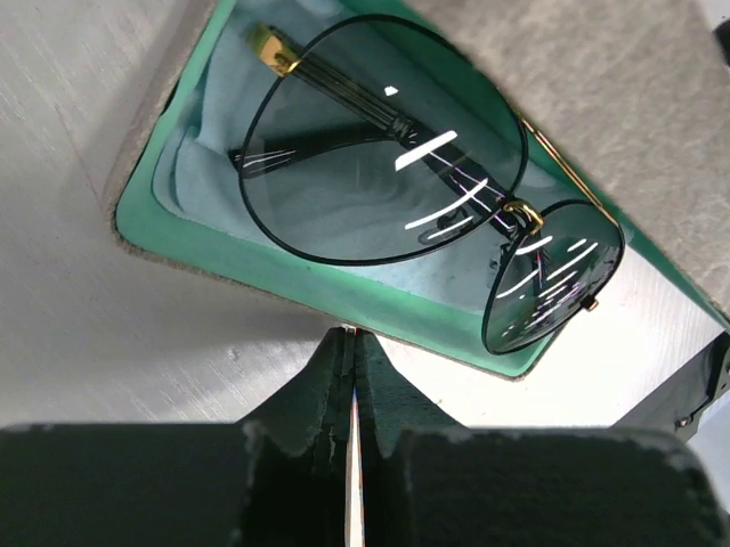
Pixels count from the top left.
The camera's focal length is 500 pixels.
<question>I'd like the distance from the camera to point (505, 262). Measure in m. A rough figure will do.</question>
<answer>0.16 m</answer>
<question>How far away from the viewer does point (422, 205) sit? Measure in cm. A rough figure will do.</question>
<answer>14 cm</answer>
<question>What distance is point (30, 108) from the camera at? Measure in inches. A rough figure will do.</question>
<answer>4 in</answer>
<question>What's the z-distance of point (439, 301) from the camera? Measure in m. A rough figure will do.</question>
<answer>0.16 m</answer>
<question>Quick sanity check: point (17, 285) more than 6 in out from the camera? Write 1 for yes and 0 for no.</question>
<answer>0</answer>
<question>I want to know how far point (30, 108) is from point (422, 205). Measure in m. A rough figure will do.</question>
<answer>0.09 m</answer>
